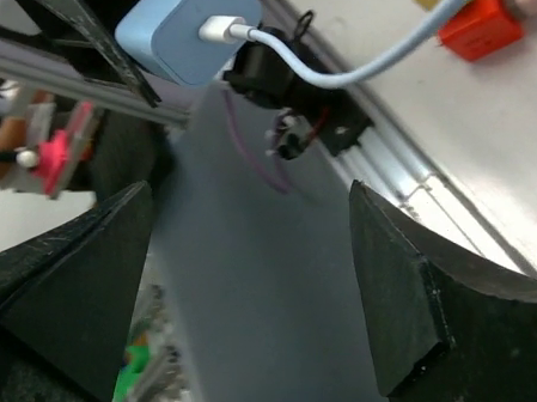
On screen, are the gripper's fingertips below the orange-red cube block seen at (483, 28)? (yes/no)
Yes.
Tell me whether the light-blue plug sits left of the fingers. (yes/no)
Yes.
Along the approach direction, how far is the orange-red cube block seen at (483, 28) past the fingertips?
0.269m along the approach axis.
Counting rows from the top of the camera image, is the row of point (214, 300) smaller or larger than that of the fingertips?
The row number is larger for point (214, 300).
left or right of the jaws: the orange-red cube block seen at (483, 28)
Pretty sure it's right.
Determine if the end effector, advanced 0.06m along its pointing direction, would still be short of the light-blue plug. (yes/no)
No.
